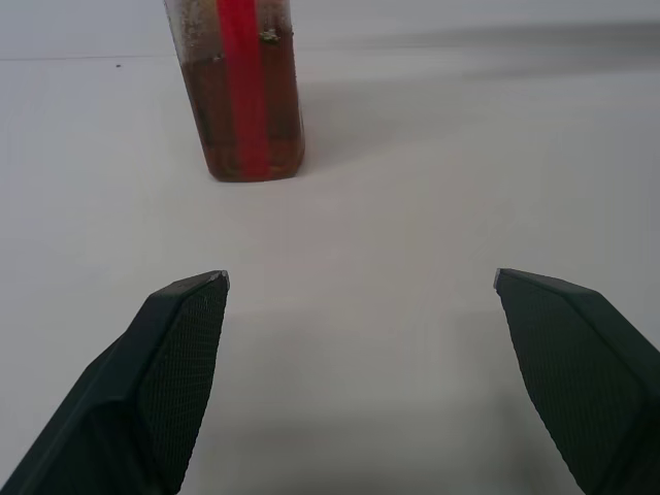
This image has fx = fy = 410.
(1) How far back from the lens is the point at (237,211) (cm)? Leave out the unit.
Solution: 17.9
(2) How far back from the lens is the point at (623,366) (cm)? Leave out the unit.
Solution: 6.2
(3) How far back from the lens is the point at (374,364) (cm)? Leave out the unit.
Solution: 11.5
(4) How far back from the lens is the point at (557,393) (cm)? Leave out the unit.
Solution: 7.6
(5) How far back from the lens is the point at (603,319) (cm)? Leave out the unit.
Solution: 7.0
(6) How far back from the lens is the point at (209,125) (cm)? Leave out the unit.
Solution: 16.9
